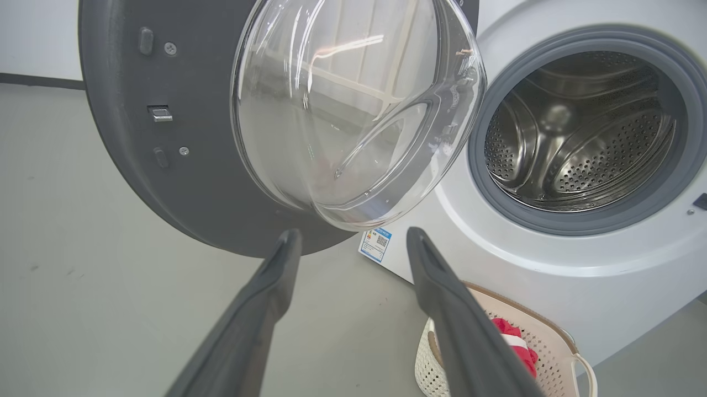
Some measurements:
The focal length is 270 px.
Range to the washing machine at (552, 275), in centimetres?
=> 49.5 centimetres
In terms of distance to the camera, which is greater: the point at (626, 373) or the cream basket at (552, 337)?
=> The point at (626, 373)
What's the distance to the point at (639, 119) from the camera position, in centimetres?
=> 56.7 centimetres
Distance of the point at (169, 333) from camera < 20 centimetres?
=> Nope
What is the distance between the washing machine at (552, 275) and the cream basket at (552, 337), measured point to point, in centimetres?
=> 13.5 centimetres
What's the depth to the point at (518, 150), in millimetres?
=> 772 millimetres
